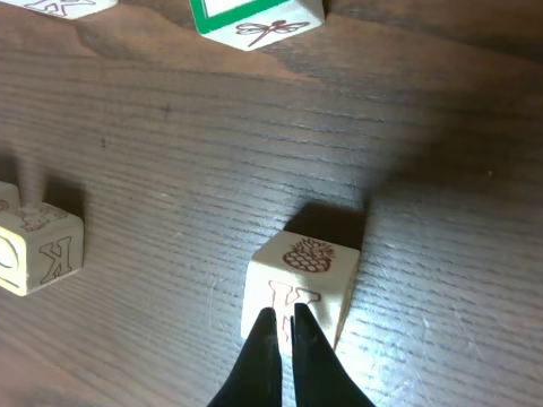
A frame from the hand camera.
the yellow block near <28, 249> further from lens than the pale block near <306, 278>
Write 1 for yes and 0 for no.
1
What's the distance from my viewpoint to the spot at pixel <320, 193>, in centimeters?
The spot at pixel <320, 193> sits about 13.1 centimeters away.
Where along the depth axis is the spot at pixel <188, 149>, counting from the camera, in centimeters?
The camera is 14.8 centimeters from the spot at pixel <188, 149>.
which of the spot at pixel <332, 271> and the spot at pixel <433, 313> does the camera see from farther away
The spot at pixel <433, 313>, I'd say.
